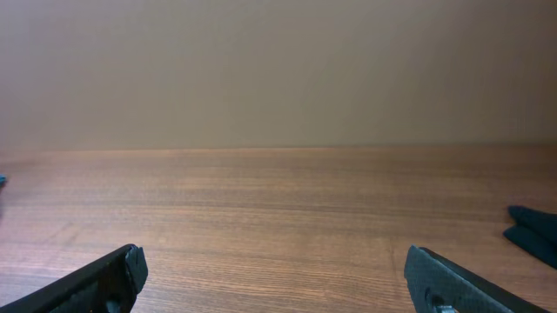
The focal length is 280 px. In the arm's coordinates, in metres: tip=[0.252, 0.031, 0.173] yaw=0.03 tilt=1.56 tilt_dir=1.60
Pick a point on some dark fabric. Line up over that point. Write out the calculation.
Dark fabric: at (533, 235)
Spot straight below the gripper: below the picture
Error right in the picture ~ 0.296 m
Error up in the picture ~ 0.196 m
Picture right, in the arm's axes = (cos(yaw), sin(yaw)) = (cos(0.03), sin(0.03)) = (1.000, 0.030)
Picture up, in the arm's axes = (-sin(yaw), cos(yaw)) = (-0.030, 1.000)
Move = error right * picture right + error up * picture up = 0.296 * (1.000, 0.030) + 0.196 * (-0.030, 1.000) = (0.290, 0.205) m
Target = tip + move = (0.252, 0.031) + (0.290, 0.205) = (0.542, 0.236) m
Length of the move = sqrt(0.290**2 + 0.205**2) = 0.355 m
Lined up before the move (within 0.02 m)? 0.355 >= 0.02, so no
